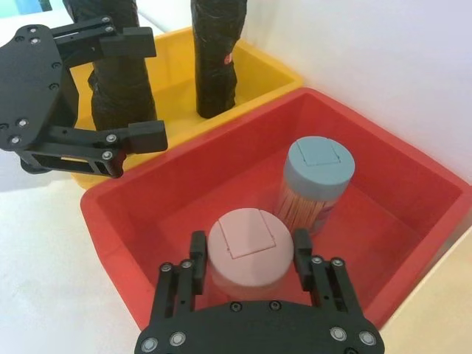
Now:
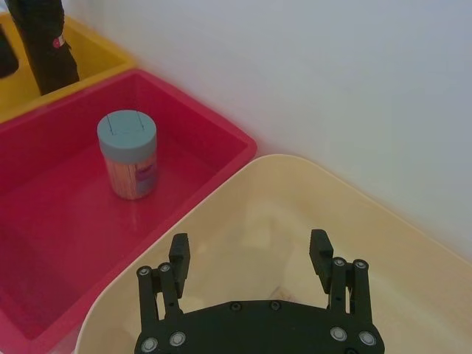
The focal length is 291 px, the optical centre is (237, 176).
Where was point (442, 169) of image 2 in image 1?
out of view
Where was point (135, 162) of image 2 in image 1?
[325, 200]
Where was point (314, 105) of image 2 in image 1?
out of view
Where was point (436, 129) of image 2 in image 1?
out of view
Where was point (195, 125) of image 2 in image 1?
[376, 157]
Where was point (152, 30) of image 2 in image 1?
[332, 45]
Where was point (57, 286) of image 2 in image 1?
hidden
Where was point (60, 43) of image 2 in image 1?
[229, 60]
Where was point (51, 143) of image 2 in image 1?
[219, 165]
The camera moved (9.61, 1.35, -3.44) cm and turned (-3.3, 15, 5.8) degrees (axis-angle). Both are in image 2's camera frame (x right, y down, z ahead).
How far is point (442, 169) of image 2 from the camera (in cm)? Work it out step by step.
Same point in image 1: out of view, so can't triangulate
Depth by eye ≈ 22.0 cm
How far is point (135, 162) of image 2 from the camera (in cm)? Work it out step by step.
Same point in image 1: (325, 200)
Lens distortion: small
Without the rotation = (325, 200) rotated by (3.3, -15, -5.8) degrees = (247, 178)
Shift in x = 247 − 135 = 112 px
Pixels from centre = 247 − 237 = 10 px
Depth = (focal length × move right − pixels from centre × move ahead) / shift = (291 × 9.61 − 10 × (-3.44)) / 112 = (2796.51 − (-34.4)) / 112 = 2830.91 / 112 = 25.3 cm
